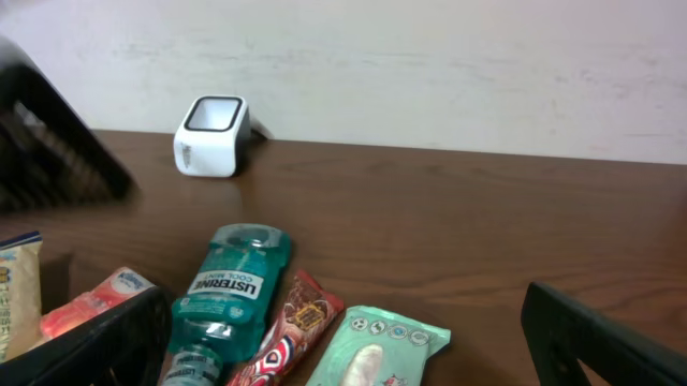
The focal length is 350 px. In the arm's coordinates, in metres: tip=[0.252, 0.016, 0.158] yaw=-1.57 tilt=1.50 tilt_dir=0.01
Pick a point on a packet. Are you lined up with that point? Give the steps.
Packet: pixel (125, 284)
Going straight down, the gripper lands: below the picture
Gap right in the picture ≈ -0.176 m
Gap up in the picture ≈ 0.141 m
Picture right, in the arm's axes = (cos(yaw), sin(yaw)) = (cos(-1.57), sin(-1.57)) = (0.001, -1.000)
Picture up, in the arm's axes = (-sin(yaw), cos(yaw)) = (1.000, 0.001)
Move = gap right × picture right + gap up × picture up = -0.176 × (0.001, -1.000) + 0.141 × (1.000, 0.001) = (0.141, 0.176) m
Target = tip + move = (0.252, 0.016) + (0.141, 0.176) = (0.393, 0.192) m
Distance to move = √(0.141² + 0.176²) = 0.226 m
Lined up (within 0.02 m)? 0.226 ≥ 0.02, so no
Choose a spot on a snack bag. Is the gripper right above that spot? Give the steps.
Snack bag: pixel (382, 344)
Going straight down, the gripper lands: below the picture
Gap right in the picture ≈ 0.028 m
Gap up in the picture ≈ 0.091 m
Picture right, in the arm's axes = (cos(yaw), sin(yaw)) = (cos(-1.57), sin(-1.57)) = (0.001, -1.000)
Picture up, in the arm's axes = (-sin(yaw), cos(yaw)) = (1.000, 0.001)
Move = gap right × picture right + gap up × picture up = 0.028 × (0.001, -1.000) + 0.091 × (1.000, 0.001) = (0.091, -0.028) m
Target = tip + move = (0.252, 0.016) + (0.091, -0.028) = (0.343, -0.012) m
Distance to move = √(0.091² + (-0.028)²) = 0.095 m
Lined up (within 0.02 m)? 0.095 ≥ 0.02, so no
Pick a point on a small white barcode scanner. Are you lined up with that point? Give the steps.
Small white barcode scanner: pixel (213, 133)
Going straight down, the gripper lands: below the picture
Gap right in the picture ≈ -0.179 m
Gap up in the picture ≈ 0.388 m
Picture right, in the arm's axes = (cos(yaw), sin(yaw)) = (cos(-1.57), sin(-1.57)) = (0.001, -1.000)
Picture up, in the arm's axes = (-sin(yaw), cos(yaw)) = (1.000, 0.001)
Move = gap right × picture right + gap up × picture up = -0.179 × (0.001, -1.000) + 0.388 × (1.000, 0.001) = (0.388, 0.179) m
Target = tip + move = (0.252, 0.016) + (0.388, 0.179) = (0.640, 0.195) m
Distance to move = √(0.388² + 0.179²) = 0.427 m
Lined up (within 0.02 m)? 0.427 ≥ 0.02, so no
